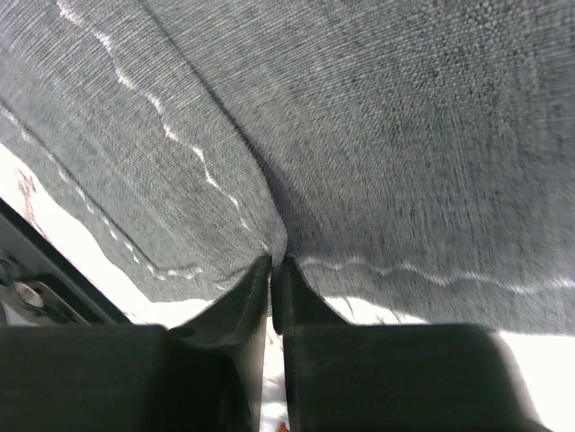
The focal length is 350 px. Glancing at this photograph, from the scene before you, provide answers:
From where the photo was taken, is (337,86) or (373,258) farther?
(373,258)

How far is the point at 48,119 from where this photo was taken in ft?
0.52

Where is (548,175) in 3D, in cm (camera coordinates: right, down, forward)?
(7.7, -1.3, 10.3)

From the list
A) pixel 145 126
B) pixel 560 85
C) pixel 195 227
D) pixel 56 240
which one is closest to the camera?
pixel 560 85

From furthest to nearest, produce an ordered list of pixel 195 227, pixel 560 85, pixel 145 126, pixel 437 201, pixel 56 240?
pixel 56 240
pixel 195 227
pixel 145 126
pixel 437 201
pixel 560 85

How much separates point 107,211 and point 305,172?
12.1 cm

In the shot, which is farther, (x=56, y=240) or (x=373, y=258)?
(x=56, y=240)

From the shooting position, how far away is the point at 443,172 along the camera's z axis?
0.11m

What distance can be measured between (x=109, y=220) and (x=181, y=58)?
11.3cm

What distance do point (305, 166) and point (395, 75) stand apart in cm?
4.4

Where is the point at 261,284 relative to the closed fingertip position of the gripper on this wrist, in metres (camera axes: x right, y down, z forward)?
(-0.003, 0.002, -0.036)

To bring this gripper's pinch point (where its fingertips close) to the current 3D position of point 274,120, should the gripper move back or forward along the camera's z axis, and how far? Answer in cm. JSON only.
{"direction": "back", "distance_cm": 2.6}

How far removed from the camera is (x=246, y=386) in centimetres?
7.4

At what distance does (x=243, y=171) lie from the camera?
0.14 m

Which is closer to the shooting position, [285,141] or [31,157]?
[285,141]

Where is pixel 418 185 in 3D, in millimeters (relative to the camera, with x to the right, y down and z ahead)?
(44, -11, 121)

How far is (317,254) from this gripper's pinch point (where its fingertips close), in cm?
2.1

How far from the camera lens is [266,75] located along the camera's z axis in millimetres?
114

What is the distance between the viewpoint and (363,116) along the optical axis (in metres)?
0.11

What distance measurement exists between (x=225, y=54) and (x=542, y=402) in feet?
0.70

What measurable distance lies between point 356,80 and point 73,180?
0.509ft

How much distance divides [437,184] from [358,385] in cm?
10.1

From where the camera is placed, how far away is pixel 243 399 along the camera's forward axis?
0.230ft

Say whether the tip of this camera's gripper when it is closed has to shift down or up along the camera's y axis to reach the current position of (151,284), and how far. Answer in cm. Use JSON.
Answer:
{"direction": "down", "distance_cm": 2.3}

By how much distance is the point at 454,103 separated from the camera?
0.330ft

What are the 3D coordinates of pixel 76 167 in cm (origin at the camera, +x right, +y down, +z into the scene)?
(-10.7, -2.5, 17.5)

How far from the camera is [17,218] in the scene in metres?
0.23
